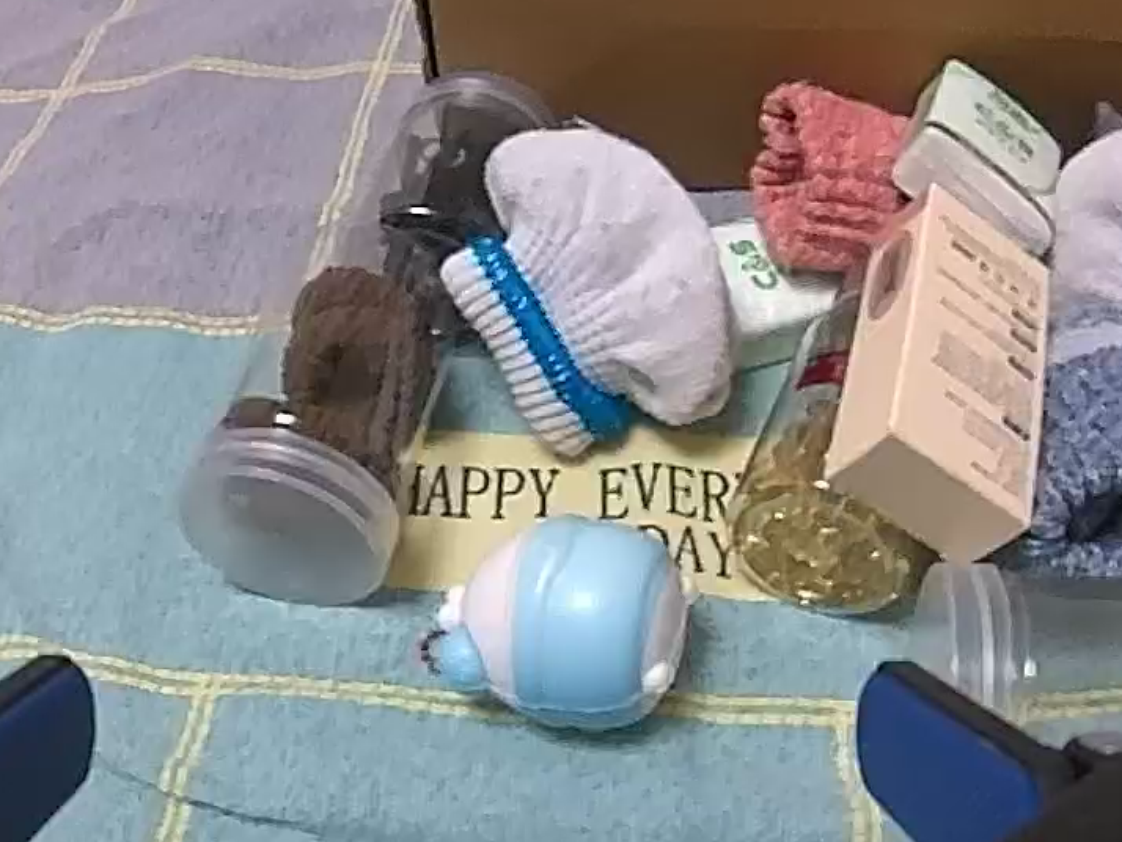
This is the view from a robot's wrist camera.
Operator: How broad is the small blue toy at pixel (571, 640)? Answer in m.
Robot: About 0.048 meters.
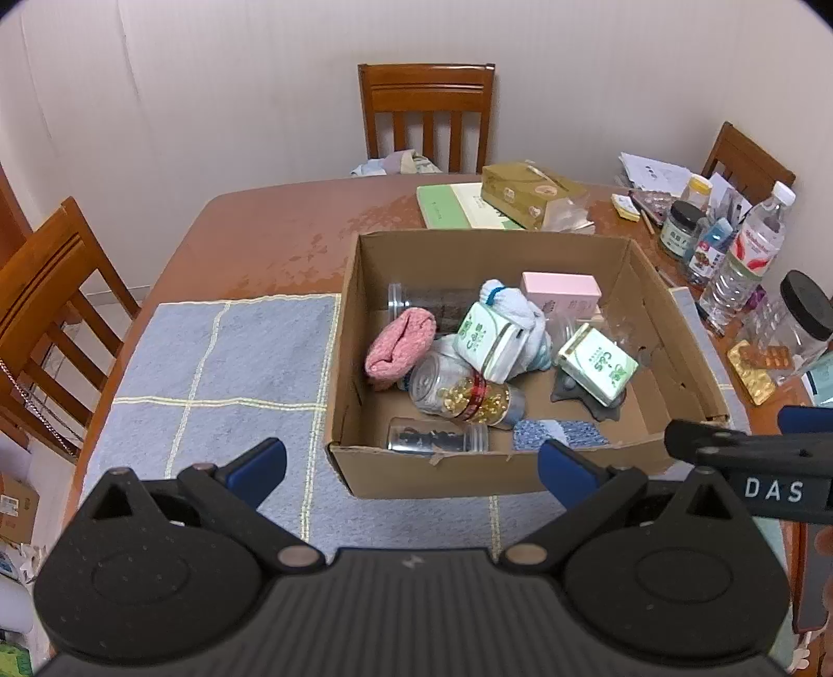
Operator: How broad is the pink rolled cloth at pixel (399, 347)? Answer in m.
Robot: About 0.039 meters.
